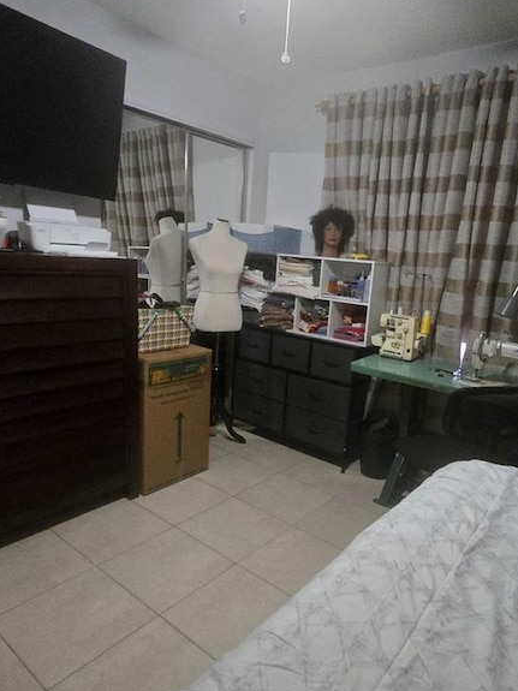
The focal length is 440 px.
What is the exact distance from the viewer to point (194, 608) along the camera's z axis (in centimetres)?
166

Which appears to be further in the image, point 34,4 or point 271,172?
point 271,172

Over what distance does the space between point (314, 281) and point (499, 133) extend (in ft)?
4.54

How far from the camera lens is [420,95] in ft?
9.09

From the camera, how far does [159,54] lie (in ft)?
9.69

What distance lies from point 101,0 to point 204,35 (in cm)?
61

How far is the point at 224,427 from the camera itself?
3506mm

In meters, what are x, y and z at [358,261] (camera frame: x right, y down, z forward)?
(0.65, -0.53, 2.79)

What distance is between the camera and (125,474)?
2.34 meters

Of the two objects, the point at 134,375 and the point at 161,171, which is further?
the point at 161,171

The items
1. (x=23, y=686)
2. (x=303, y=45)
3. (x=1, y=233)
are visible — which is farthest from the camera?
(x=303, y=45)

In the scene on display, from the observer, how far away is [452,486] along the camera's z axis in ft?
4.05

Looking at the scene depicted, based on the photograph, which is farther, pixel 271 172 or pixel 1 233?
pixel 271 172

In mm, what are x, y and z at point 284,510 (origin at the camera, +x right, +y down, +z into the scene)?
(144, 904, 2359)

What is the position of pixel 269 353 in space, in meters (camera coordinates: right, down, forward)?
(0.09, 0.07, 3.14)

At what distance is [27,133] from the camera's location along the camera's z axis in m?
2.21

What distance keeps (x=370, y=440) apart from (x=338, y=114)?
2.28m

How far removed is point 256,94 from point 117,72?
1.53 meters

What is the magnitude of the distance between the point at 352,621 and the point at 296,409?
226cm

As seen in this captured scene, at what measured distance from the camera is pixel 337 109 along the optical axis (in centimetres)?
315

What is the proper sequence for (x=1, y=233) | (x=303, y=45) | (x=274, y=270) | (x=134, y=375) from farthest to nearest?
(x=274, y=270), (x=303, y=45), (x=134, y=375), (x=1, y=233)

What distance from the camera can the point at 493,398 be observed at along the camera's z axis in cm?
186

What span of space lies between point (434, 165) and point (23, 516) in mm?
2946
